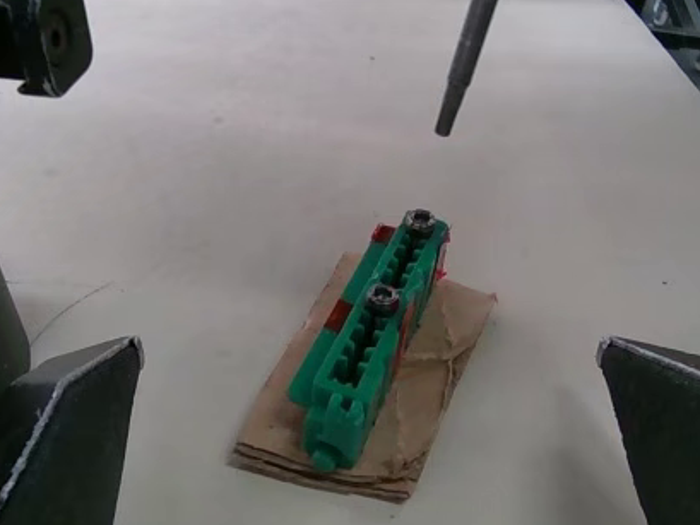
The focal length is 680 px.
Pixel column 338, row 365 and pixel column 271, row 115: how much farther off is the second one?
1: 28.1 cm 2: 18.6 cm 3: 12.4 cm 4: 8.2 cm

4

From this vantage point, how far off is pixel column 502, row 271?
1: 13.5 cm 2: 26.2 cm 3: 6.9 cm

1

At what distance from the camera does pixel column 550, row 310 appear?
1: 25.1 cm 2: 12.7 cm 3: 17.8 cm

2

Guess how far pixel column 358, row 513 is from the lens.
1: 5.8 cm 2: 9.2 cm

2

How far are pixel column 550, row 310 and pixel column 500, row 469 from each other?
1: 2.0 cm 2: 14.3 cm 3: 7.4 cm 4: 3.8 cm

4

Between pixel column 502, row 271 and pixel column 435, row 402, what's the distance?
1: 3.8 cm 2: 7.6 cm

1

